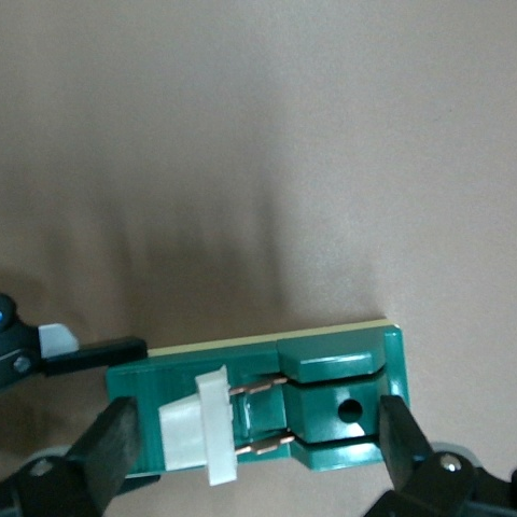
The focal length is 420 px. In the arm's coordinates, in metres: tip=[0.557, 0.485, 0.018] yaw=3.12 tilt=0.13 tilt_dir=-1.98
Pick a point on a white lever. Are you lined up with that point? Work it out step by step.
White lever: pixel (201, 432)
Going straight down, the gripper lands at: (257, 411)
Error right in the image ≈ -0.019 m
Error up in the image ≈ -0.001 m
Image right, in the arm's axes = (cos(yaw), sin(yaw)) = (cos(3.12), sin(3.12)) = (-1.000, 0.022)
Image up, in the arm's axes = (-sin(yaw), cos(yaw)) = (-0.022, -1.000)
Move = error right * image right + error up * image up = -0.019 * (-1.000, 0.022) + (-0.001) * (-0.022, -1.000) = (0.019, 0.001) m
Goal = tip + move = (0.557, 0.485) + (0.019, 0.001) = (0.576, 0.486) m
Distance to move = sqrt(0.019^2 + 0.001^2) = 0.019 m
Lined up (within 0.02 m)? 0.019 < 0.02, so yes
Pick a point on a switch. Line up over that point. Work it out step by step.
Switch: pixel (341, 404)
Going straight down, the gripper lands at: (257, 411)
Error right in the image ≈ 0.031 m
Error up in the image ≈ 0.007 m
Image right, in the arm's axes = (cos(yaw), sin(yaw)) = (cos(3.12), sin(3.12)) = (-1.000, 0.022)
Image up, in the arm's axes = (-sin(yaw), cos(yaw)) = (-0.022, -1.000)
Move = error right * image right + error up * image up = 0.031 * (-1.000, 0.022) + 0.007 * (-0.022, -1.000) = (-0.031, -0.006) m
Goal = tip + move = (0.557, 0.485) + (-0.031, -0.006) = (0.526, 0.479) m
Distance to move = sqrt((-0.031)^2 + (-0.006)^2) = 0.032 m
Lined up before moving (within 0.02 m)? 0.032 >= 0.02, so no
